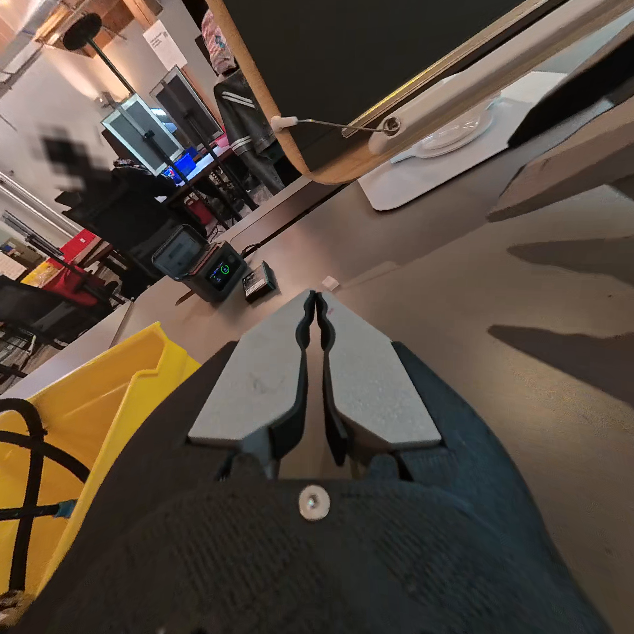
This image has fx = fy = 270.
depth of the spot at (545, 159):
0.107 m
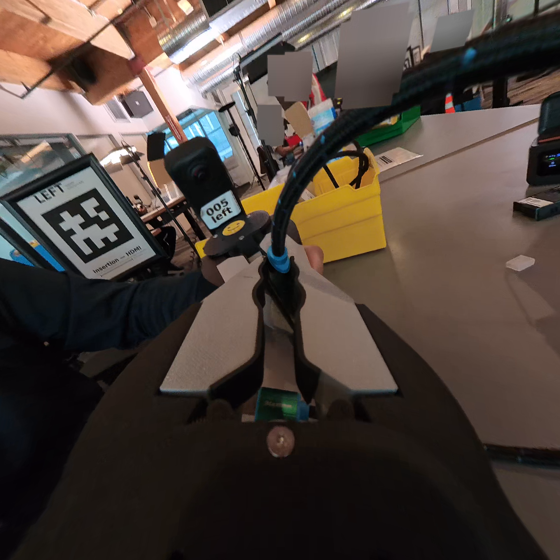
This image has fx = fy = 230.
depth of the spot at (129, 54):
3.874 m
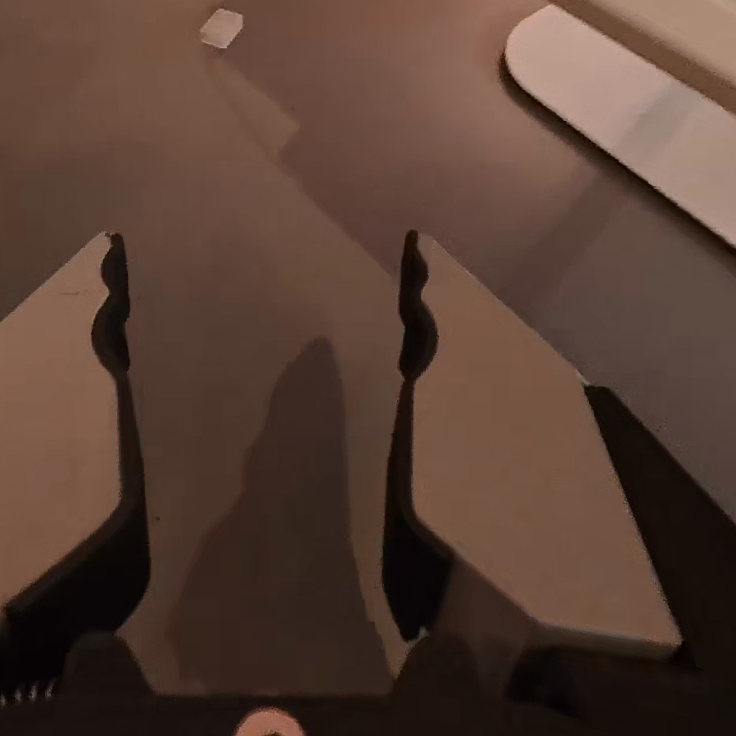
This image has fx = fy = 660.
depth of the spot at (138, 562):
0.075 m
